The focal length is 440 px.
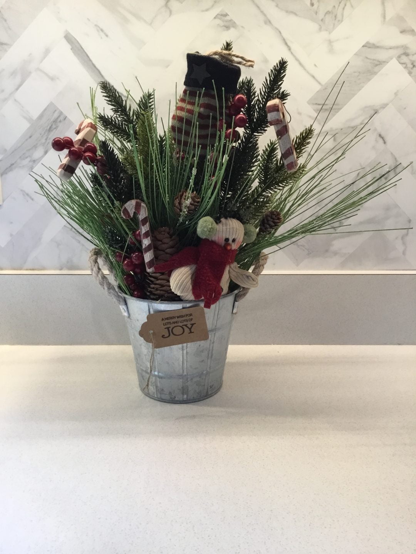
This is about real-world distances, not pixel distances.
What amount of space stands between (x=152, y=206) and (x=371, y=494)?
16.4 inches

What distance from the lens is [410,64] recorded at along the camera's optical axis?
764 mm

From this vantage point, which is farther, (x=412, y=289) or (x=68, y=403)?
(x=412, y=289)

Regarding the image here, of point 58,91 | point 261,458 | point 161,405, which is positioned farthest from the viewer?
point 58,91

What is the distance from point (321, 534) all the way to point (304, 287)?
0.47 m

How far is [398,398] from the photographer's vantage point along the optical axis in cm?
67

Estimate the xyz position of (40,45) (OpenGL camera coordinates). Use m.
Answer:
(-0.28, 0.39, -0.75)

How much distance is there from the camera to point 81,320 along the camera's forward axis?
0.84 meters

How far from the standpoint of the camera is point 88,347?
849mm

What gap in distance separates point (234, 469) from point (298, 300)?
1.29ft

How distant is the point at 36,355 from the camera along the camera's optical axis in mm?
811

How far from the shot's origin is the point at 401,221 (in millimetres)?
825

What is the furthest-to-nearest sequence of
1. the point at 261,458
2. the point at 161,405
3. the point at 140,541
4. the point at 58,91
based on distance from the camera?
the point at 58,91
the point at 161,405
the point at 261,458
the point at 140,541

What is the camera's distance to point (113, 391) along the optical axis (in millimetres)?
687

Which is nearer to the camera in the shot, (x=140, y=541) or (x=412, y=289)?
(x=140, y=541)

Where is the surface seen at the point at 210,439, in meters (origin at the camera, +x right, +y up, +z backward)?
(0.00, -0.21, -0.57)

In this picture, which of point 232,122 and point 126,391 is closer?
point 232,122

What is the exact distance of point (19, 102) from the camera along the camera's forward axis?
2.52 ft

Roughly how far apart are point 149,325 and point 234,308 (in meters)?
0.13

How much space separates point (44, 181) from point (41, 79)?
17cm

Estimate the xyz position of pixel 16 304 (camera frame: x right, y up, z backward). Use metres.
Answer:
(-0.36, -0.05, -0.83)

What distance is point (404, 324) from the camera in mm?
849
